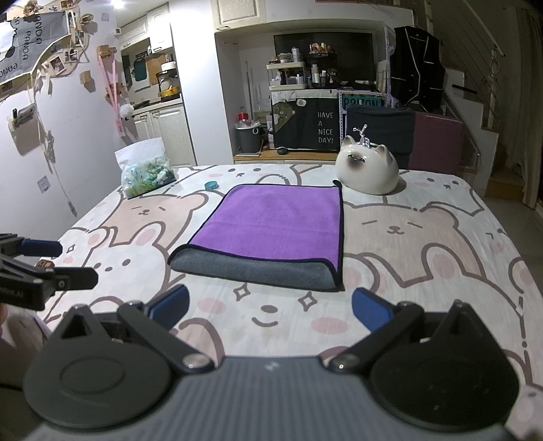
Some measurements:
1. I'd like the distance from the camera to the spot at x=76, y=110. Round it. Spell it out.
Eighty centimetres
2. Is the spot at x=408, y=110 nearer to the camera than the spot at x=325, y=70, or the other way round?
The spot at x=408, y=110
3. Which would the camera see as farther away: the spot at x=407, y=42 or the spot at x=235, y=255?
The spot at x=407, y=42
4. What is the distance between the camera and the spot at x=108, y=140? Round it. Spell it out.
One hundred three centimetres
